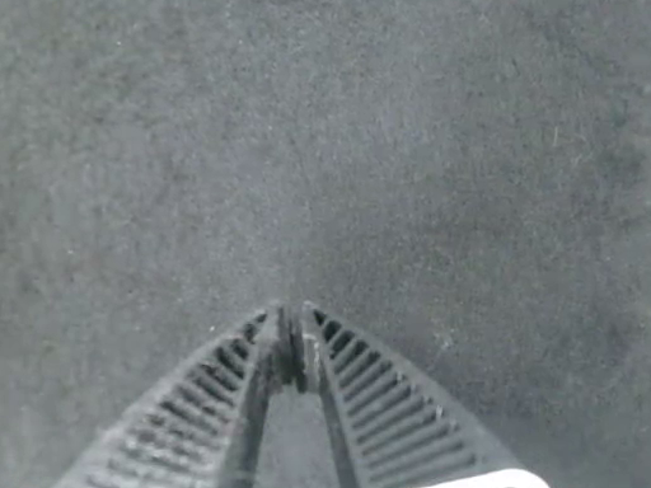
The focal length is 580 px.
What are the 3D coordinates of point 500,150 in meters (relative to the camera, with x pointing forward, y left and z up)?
(0.160, -0.049, 0.026)

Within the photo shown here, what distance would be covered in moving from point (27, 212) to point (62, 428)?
56mm

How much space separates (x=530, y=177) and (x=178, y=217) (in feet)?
0.318

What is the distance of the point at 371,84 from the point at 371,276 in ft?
0.176

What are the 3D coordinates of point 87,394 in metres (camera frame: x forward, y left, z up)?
(0.148, 0.060, -0.038)

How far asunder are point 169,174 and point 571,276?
112mm

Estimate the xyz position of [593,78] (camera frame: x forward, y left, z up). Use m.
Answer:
(0.164, -0.076, 0.047)

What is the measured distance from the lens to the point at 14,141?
6.10 inches

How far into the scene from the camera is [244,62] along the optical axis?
0.160 metres

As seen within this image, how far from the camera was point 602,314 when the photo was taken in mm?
156

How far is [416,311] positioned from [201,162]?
0.231 ft

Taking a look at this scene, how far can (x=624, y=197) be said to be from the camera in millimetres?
160

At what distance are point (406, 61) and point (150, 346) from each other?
10.4cm

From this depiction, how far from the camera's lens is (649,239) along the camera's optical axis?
159 millimetres

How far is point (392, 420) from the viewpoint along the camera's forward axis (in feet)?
0.310

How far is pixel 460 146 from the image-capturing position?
160mm

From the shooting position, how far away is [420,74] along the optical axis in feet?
0.532

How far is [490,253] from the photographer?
157 mm
